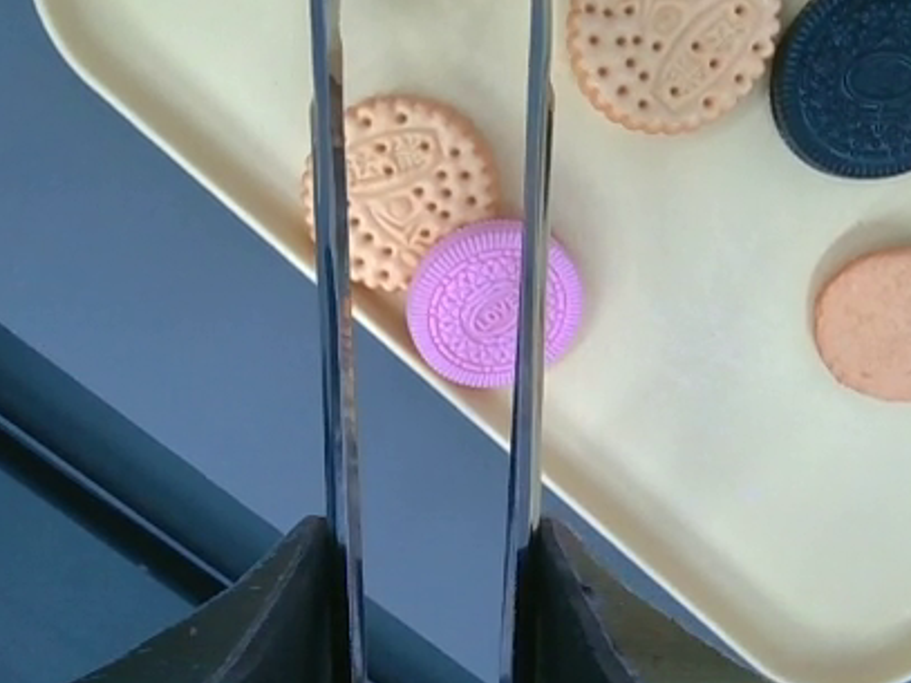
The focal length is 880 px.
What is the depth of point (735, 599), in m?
0.260
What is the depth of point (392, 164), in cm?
21.3
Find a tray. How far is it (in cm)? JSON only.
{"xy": [847, 531], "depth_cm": 25.0}
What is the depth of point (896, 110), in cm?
19.7
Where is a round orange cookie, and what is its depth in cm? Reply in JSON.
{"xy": [672, 25], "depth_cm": 19.6}
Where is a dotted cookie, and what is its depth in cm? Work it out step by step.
Location: (419, 162)
Edges: (350, 195), (497, 189)
Size in pixels = sqrt((497 - 350)^2 + (195 - 189)^2) = 147 px
Actual size: about 3.6 cm
Distance = focal length * actual size / size in pixels = 880 * 3.6 / 147 = 21.6 cm
